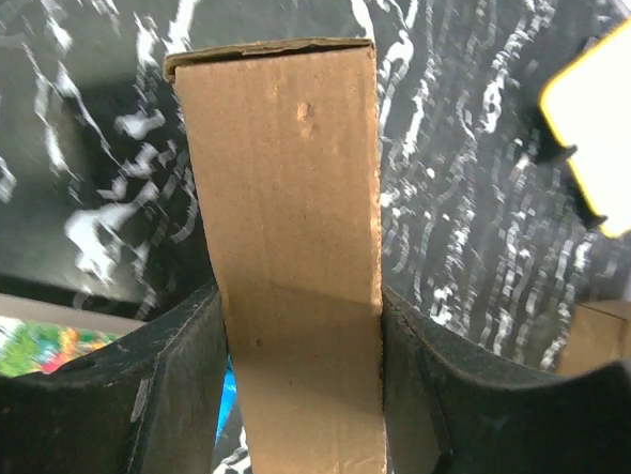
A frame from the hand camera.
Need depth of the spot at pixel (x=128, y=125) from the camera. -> Approx. 8.2 in
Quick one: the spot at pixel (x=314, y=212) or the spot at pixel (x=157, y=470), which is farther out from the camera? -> The spot at pixel (x=314, y=212)
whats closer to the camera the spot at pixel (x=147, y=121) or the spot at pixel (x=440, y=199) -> The spot at pixel (x=147, y=121)
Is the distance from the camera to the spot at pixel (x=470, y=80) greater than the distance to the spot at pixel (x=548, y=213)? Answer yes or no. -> No
